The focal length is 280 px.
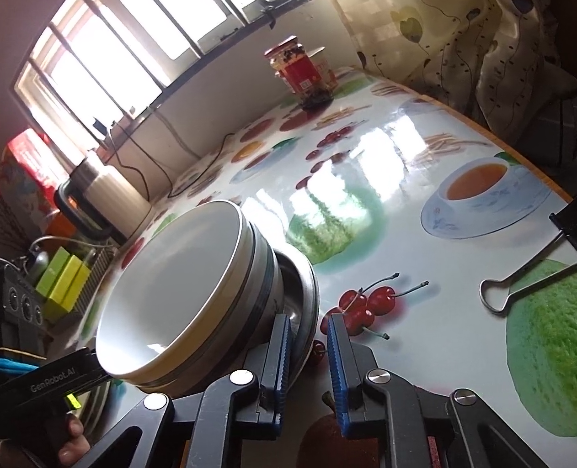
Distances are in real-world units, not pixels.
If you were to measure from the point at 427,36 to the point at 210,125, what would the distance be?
57.0cm

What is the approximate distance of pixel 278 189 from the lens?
0.323 meters

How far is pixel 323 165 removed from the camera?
0.298 metres

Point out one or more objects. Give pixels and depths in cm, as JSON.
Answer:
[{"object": "kettle", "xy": [95, 195], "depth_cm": 53.0}, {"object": "metal dish", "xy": [301, 291], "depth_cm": 14.0}]

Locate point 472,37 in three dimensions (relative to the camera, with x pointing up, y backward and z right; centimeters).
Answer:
(37.3, -33.9, 32.8)

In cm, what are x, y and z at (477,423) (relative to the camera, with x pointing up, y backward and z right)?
(-4.7, -4.6, 4.7)

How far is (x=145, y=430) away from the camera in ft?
0.166

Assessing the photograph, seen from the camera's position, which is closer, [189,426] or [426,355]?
[189,426]

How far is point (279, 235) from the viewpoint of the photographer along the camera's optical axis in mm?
257

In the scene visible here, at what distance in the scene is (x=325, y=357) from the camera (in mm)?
148

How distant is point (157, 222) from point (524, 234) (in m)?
0.616

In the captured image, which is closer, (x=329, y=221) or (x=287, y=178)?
(x=329, y=221)

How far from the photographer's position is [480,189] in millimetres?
155

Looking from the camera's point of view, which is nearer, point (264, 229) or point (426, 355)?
point (426, 355)

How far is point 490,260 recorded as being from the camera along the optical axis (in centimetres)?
12.3

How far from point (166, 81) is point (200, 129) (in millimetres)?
181

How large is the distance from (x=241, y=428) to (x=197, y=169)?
688mm

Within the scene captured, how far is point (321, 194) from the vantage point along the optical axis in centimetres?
26.3
